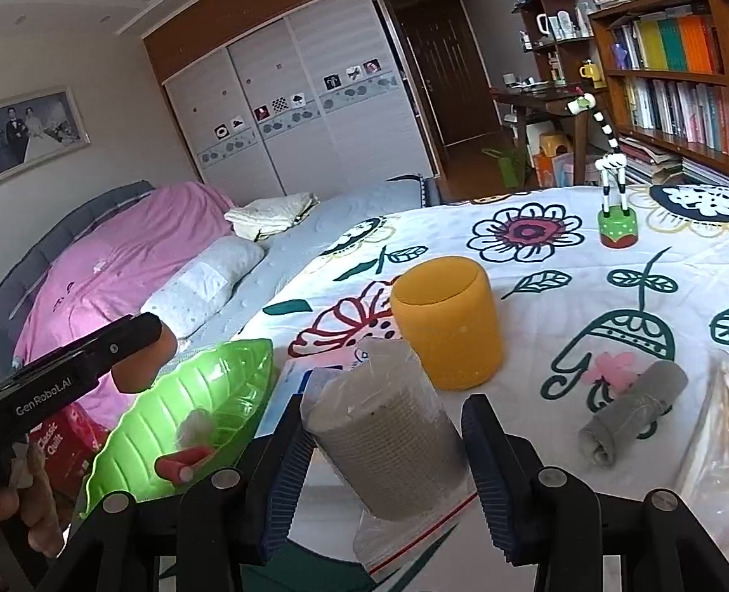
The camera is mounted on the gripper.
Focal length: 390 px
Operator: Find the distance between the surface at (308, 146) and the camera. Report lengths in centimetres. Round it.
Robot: The surface at (308, 146) is at a depth of 350cm.
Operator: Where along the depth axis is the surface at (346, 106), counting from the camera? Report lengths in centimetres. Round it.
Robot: The surface at (346, 106) lies at roughly 328cm from the camera.
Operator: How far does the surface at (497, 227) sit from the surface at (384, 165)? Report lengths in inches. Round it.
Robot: distance from the surface at (384, 165) to the surface at (497, 227) is roughly 126in
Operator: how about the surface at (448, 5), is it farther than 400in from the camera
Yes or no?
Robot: No.
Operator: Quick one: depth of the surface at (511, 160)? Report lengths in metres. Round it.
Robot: The distance between the lens and the surface at (511, 160) is 2.61m.
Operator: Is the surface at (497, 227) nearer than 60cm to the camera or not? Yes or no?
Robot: Yes.
